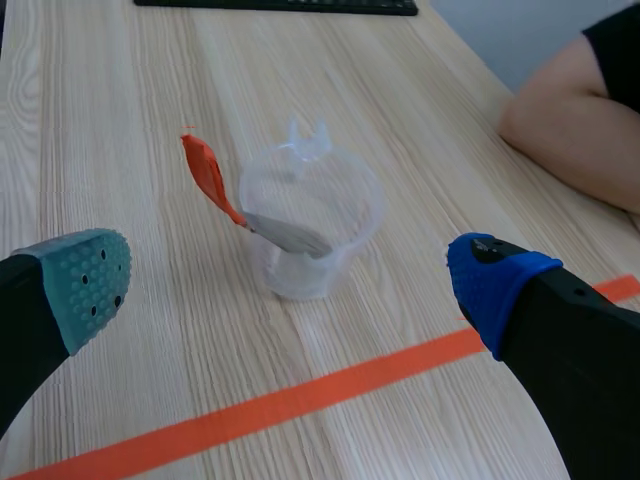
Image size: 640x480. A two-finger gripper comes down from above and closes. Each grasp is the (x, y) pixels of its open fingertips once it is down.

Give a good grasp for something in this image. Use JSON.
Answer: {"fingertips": [[341, 225], [384, 236]]}

